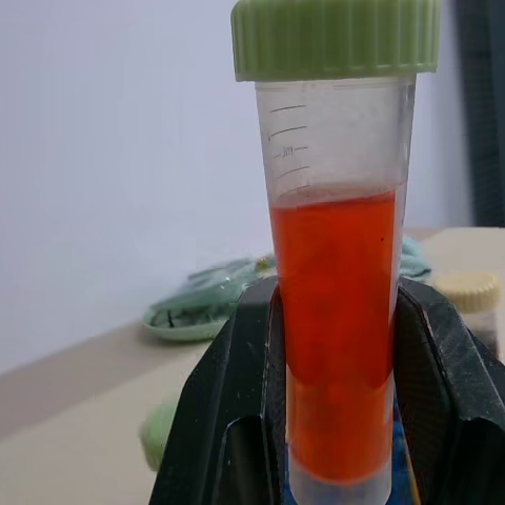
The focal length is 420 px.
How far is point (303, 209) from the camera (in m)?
0.072
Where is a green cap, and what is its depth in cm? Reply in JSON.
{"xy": [286, 39], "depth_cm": 5.9}
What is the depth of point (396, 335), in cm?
8.6
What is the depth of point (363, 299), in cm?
7.7
